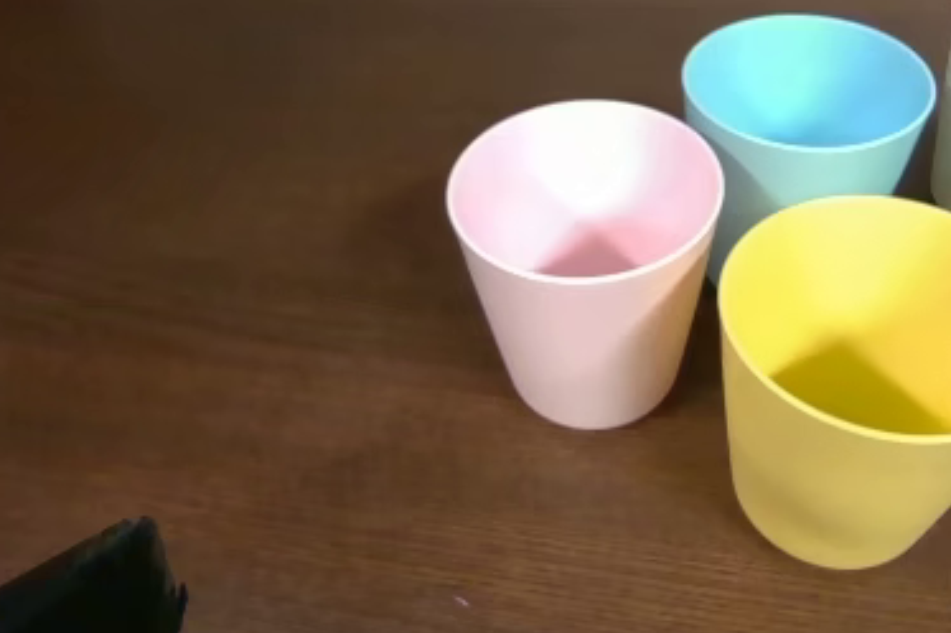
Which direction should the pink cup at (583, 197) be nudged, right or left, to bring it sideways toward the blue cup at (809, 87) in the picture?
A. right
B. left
A

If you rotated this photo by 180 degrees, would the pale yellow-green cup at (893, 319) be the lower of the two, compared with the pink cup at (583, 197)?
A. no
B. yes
A

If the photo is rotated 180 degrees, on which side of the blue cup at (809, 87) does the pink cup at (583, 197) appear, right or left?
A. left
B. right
B

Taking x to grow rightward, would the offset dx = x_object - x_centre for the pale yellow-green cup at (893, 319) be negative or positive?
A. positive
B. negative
A

